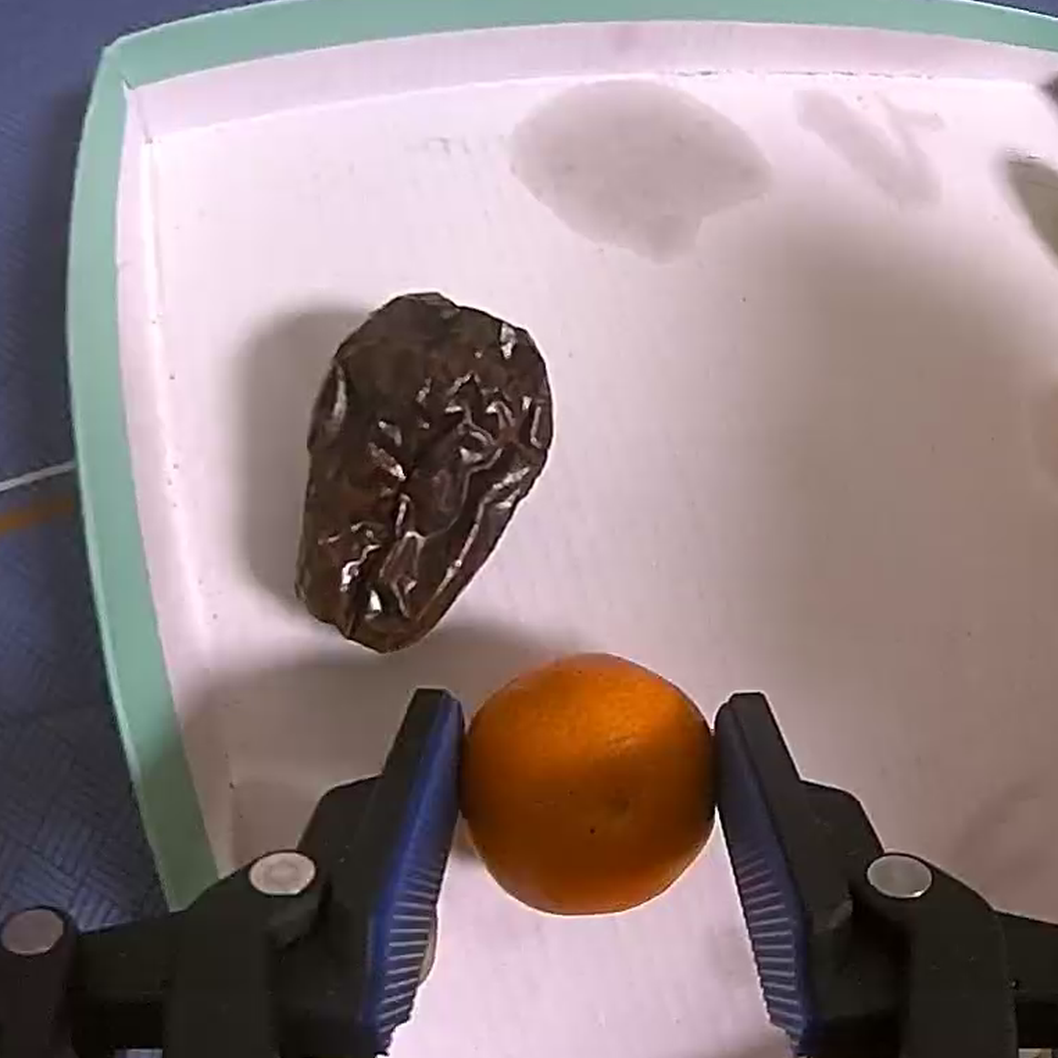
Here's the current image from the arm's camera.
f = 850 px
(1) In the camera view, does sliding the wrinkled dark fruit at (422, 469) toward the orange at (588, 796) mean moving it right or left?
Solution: Right
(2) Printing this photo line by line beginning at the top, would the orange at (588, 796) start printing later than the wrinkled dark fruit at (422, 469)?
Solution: Yes
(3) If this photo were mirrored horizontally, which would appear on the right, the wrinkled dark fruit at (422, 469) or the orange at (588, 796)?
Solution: The wrinkled dark fruit
